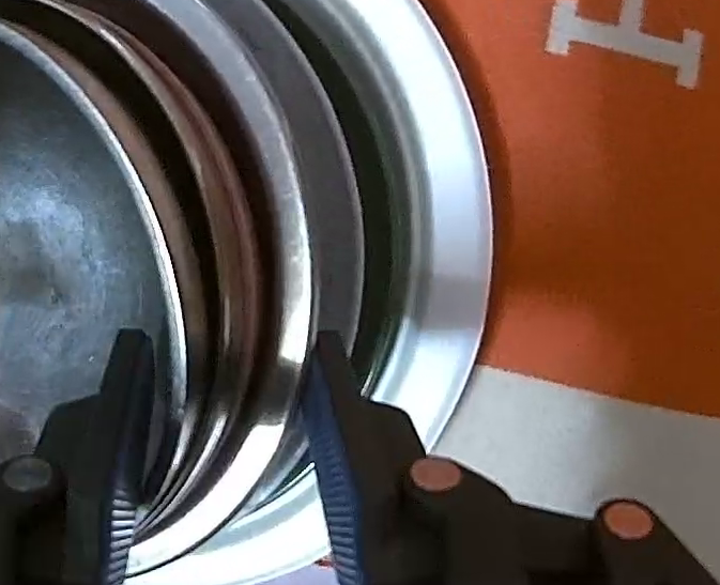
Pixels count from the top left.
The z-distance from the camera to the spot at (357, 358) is 153 mm.
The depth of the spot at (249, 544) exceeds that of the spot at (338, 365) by 62 mm.
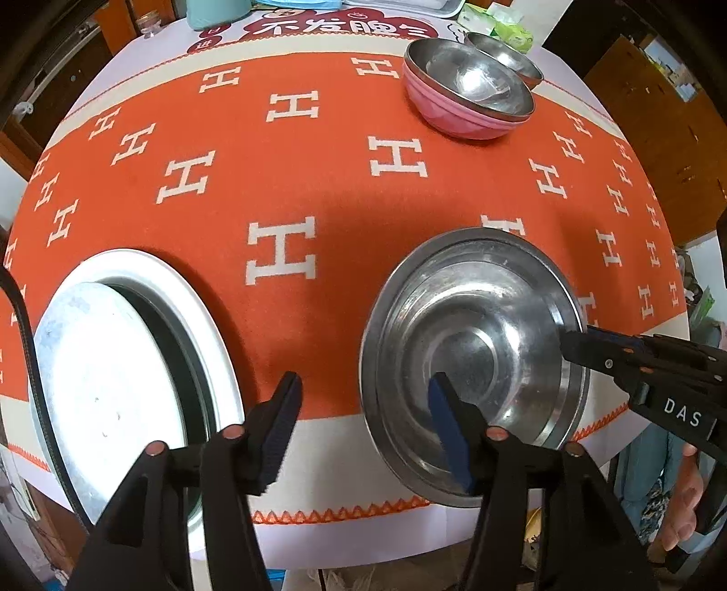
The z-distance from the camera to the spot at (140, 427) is 134 mm.
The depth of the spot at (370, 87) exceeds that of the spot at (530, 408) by 57 mm.
